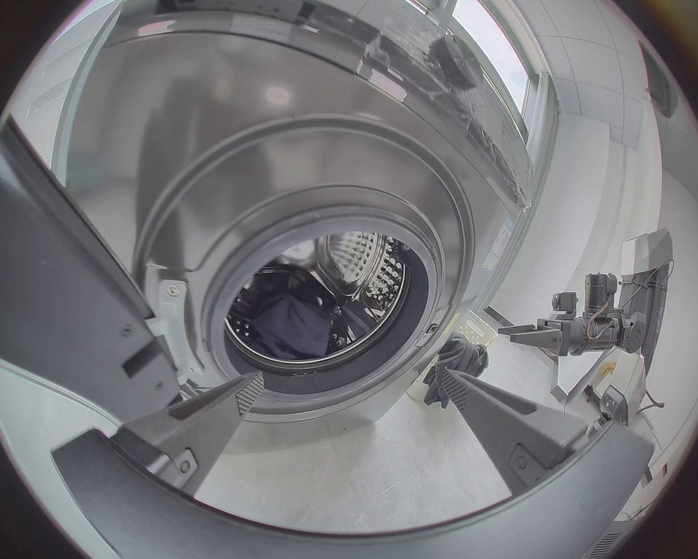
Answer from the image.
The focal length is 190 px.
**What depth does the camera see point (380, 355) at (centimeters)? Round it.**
35 centimeters

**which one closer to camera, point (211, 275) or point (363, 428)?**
point (211, 275)

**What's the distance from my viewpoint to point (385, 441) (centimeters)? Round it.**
51 centimeters

